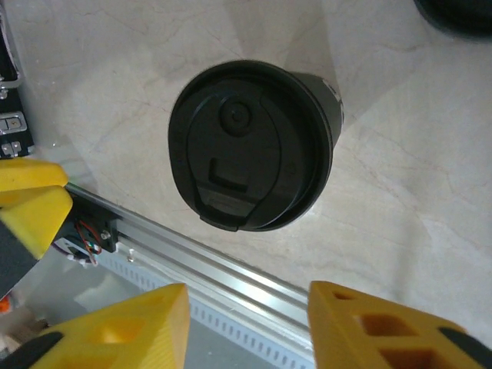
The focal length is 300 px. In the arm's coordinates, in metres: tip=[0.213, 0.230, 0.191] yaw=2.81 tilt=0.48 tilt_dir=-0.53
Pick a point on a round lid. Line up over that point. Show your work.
Round lid: pixel (250, 142)
Spot straight below the gripper: (309, 210)
Offset right in the image ~ -0.026 m
Offset up in the image ~ 0.035 m
Image right, in the arm's axes = (cos(yaw), sin(yaw)) = (cos(2.81), sin(2.81)) = (-0.946, 0.326)
Image up, in the arm's axes = (-sin(yaw), cos(yaw)) = (-0.326, -0.946)
Move = offset right * image right + offset up * image up = -0.026 * (-0.946, 0.326) + 0.035 * (-0.326, -0.946) = (0.013, -0.042) m
Target = tip + move = (0.213, 0.230) + (0.013, -0.042) = (0.226, 0.188) m
Length of the move = sqrt(0.013**2 + (-0.042)**2) = 0.044 m
Lined up already (within 0.02 m)? 0.044 >= 0.02, so no
